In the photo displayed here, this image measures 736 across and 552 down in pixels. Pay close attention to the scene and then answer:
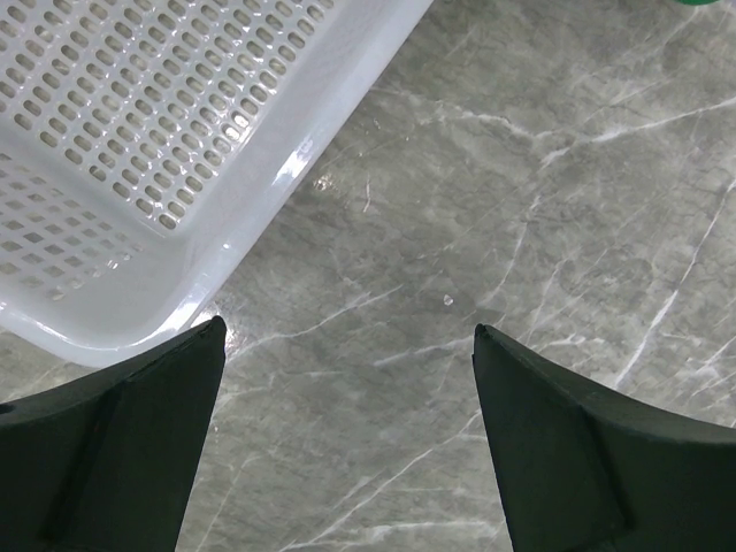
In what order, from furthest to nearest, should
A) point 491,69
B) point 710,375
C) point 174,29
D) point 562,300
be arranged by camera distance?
point 710,375, point 562,300, point 491,69, point 174,29

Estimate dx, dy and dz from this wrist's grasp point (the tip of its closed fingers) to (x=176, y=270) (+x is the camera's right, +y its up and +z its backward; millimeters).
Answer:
(-89, 22, -76)

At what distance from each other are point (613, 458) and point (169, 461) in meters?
0.097

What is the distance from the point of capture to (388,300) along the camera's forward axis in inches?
11.91

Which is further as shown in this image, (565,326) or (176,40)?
(565,326)

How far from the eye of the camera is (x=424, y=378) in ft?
1.031

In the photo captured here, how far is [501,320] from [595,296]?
7.1cm

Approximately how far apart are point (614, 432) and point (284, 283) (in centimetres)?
24.5

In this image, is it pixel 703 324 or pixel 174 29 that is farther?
pixel 703 324

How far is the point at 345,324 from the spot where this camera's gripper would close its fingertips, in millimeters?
153

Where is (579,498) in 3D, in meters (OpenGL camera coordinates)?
(0.036, -0.037, -0.075)

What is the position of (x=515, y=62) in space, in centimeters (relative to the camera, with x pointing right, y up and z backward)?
(9.6, 13.9, -28.7)

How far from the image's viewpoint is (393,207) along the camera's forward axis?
0.293m

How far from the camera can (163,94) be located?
0.261 m

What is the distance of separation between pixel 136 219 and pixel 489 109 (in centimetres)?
23.1

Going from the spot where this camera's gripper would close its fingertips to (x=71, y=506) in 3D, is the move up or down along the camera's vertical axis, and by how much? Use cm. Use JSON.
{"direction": "down", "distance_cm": 2.0}

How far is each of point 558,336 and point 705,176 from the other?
153mm

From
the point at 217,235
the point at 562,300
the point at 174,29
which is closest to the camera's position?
the point at 217,235

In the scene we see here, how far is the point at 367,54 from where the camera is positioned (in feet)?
0.574

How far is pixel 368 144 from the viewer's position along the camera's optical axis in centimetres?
28.5

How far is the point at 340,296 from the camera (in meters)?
0.298

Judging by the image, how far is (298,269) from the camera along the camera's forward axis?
29.2 centimetres

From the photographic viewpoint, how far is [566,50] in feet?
0.950

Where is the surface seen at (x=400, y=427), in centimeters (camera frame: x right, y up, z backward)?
(2.4, -10.5, -31.8)

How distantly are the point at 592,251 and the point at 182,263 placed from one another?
0.267 metres

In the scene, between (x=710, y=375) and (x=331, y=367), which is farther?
(x=710, y=375)

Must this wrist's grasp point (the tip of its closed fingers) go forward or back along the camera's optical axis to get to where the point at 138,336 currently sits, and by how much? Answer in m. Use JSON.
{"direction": "forward", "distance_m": 0.033}
